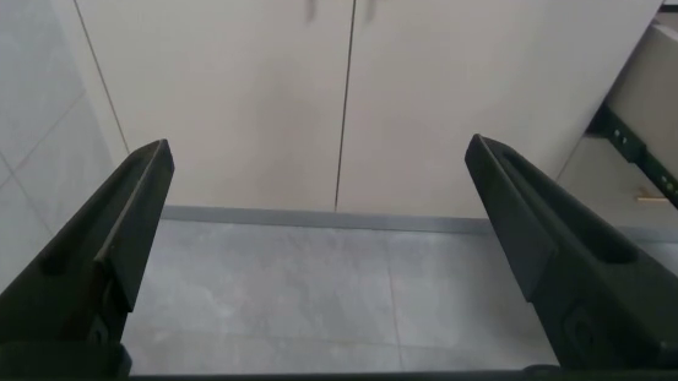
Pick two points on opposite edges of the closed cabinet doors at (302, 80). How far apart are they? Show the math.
Physical size ≈ 81.3 cm
Opposite edges: (104, 80), (613, 80)
Size in pixels = 613 − 104 = 509 px
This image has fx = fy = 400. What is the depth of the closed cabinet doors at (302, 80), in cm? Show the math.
Depth = focal length × physical size ÷ size in pixels = 400 × 81.3 ÷ 509 = 63.9 cm
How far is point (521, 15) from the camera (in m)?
0.556
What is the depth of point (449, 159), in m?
0.747
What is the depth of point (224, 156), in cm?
78.0
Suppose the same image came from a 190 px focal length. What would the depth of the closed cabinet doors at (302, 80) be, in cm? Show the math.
Depth = focal length × physical size ÷ size in pixels = 190 × 81.3 ÷ 509 = 30.3 cm
